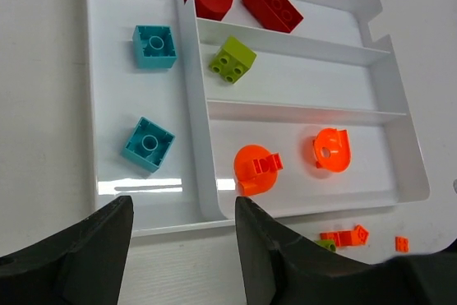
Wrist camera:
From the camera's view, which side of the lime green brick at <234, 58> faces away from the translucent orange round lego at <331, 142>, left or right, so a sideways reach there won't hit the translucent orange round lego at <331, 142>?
left
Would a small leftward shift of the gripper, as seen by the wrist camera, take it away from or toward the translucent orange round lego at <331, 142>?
away from
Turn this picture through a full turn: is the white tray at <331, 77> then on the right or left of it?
right
